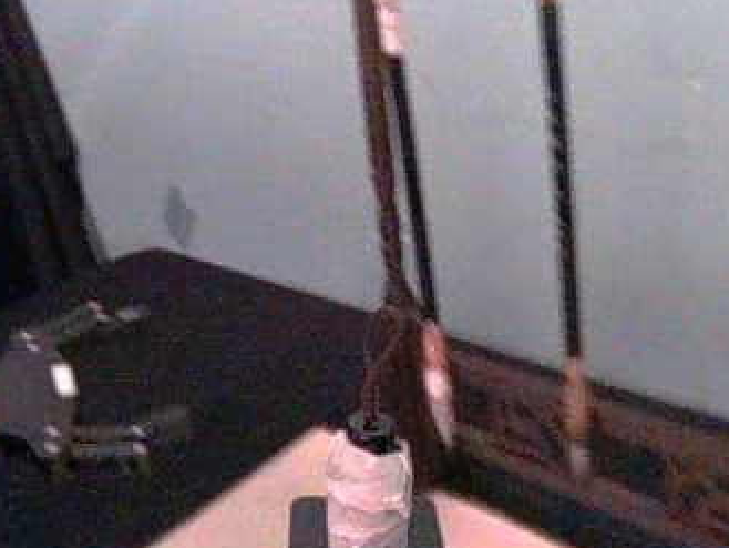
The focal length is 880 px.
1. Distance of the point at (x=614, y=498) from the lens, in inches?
roughly 16.4in
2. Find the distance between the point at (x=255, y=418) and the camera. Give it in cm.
roughly 64.6cm
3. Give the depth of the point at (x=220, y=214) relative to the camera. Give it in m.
roughly 0.879m
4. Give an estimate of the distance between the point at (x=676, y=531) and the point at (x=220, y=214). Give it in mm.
roughly 586mm
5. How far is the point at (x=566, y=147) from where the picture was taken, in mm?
roughly 348mm
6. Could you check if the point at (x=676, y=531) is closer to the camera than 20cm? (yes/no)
no
